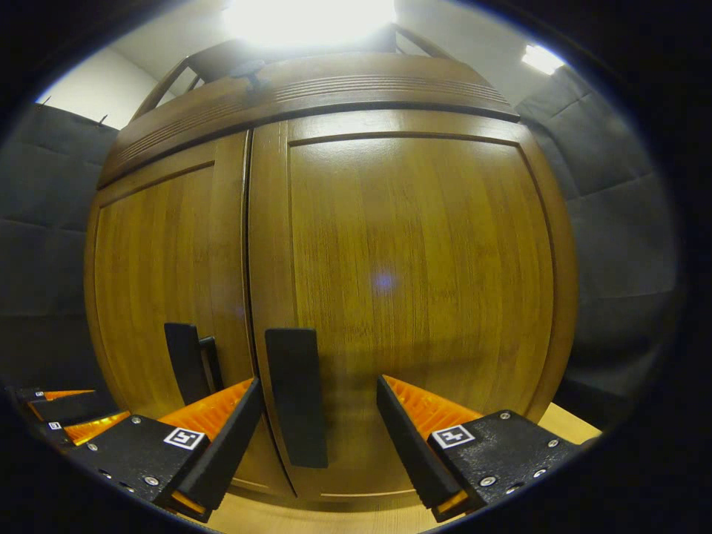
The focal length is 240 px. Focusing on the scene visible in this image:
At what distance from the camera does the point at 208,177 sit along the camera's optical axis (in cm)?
15.6

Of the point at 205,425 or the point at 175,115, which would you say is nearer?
the point at 205,425

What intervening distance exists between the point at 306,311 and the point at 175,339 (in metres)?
0.10

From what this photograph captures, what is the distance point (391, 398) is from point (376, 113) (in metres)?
0.23

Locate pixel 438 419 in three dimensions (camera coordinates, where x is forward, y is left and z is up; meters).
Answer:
(0.083, -0.041, -0.077)

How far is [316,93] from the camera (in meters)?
0.16

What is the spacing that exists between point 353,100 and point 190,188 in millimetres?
164

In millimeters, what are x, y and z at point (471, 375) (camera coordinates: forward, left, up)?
(140, -86, -86)

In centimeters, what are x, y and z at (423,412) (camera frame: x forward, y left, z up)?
(9.2, -3.6, -7.8)

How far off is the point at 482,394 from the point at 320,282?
15.7 cm

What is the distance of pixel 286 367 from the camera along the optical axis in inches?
4.70

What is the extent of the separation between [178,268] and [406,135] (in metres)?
0.22

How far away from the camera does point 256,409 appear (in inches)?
4.46

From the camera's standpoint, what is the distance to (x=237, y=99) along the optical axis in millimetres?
160

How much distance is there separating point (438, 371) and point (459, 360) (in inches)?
0.67

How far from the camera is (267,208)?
0.15 m

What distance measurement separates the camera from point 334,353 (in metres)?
0.15

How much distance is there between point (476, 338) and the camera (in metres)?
0.14

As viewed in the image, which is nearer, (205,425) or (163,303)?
(205,425)

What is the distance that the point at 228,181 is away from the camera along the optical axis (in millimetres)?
155

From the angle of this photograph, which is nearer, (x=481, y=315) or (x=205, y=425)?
(x=205, y=425)
